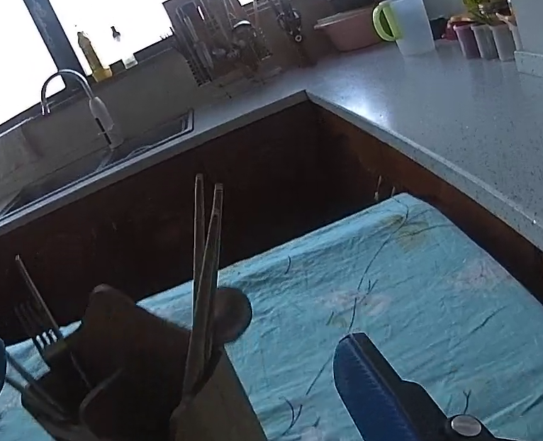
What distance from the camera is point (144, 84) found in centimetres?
161.3

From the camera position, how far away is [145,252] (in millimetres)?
1325

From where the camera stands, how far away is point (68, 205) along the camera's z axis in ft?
4.01

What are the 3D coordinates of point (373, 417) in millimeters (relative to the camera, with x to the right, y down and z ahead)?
(26, 45, 94)

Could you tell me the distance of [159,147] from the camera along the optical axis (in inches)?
49.00

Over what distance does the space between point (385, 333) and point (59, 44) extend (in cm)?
186.0

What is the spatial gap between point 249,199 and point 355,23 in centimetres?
73.6

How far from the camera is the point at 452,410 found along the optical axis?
29.7cm

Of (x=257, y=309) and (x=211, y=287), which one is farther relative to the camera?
(x=257, y=309)

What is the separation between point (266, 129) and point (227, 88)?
1.425 ft

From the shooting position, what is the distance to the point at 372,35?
56.15 inches

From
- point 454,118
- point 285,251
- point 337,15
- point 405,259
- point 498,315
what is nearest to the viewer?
point 498,315

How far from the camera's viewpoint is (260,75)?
1.56 m

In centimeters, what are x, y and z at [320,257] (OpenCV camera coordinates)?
(6.2, 4.5, 54.5)

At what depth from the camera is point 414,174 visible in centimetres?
67.4

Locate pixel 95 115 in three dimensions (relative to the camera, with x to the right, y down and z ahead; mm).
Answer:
(-653, -400, 1519)

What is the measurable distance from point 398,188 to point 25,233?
110.7cm

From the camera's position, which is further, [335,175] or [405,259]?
[335,175]

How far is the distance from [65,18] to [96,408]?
1895mm

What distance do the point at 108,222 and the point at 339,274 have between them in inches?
37.52

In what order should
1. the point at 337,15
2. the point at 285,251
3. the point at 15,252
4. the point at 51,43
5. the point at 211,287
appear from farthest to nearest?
1. the point at 51,43
2. the point at 337,15
3. the point at 15,252
4. the point at 285,251
5. the point at 211,287

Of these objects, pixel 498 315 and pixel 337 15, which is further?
pixel 337 15

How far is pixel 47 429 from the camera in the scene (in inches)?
10.65
